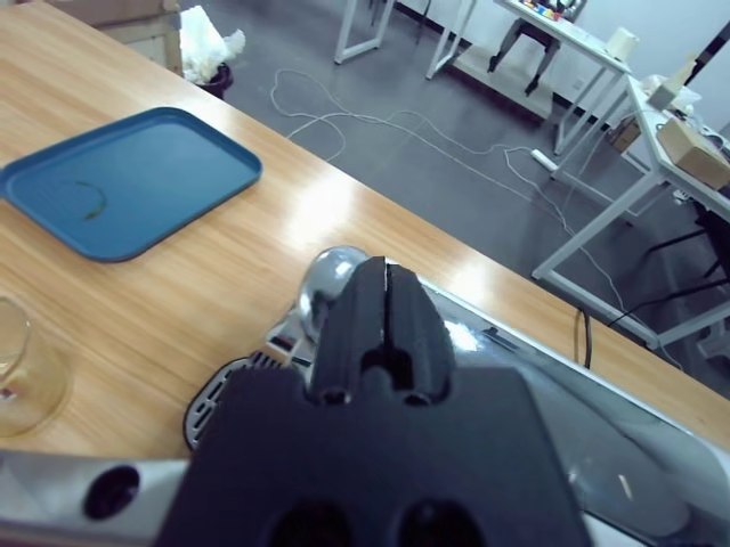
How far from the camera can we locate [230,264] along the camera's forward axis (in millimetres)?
358

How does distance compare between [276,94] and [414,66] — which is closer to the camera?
[276,94]

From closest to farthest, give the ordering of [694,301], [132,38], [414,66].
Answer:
[132,38] → [694,301] → [414,66]

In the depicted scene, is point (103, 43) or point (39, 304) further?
point (103, 43)

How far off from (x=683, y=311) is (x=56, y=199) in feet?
9.537

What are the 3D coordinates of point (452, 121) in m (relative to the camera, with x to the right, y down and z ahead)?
(0.592, -1.287, 2.579)

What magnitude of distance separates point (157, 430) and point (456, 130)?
8.958 ft

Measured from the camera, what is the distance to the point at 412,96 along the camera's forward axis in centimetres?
260.4

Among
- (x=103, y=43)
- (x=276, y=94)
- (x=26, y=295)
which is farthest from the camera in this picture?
(x=276, y=94)

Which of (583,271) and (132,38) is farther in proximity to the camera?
(583,271)

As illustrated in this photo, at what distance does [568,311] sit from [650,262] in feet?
8.217

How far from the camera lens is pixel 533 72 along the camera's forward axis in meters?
3.322

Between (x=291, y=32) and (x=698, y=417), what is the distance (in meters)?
3.191

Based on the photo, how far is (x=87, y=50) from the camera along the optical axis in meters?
0.481

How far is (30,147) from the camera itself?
1.168 ft

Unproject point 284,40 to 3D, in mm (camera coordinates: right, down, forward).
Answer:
(-652, -1812, 2440)

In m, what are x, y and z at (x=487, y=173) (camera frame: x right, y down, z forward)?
(0.763, -0.786, 2.286)

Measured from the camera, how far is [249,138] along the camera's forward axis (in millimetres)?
488

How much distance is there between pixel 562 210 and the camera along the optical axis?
2.351 m

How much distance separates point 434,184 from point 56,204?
1.871 metres

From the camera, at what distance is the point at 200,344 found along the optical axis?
301mm

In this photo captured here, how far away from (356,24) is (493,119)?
1524mm

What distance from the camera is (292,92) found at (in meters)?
2.051
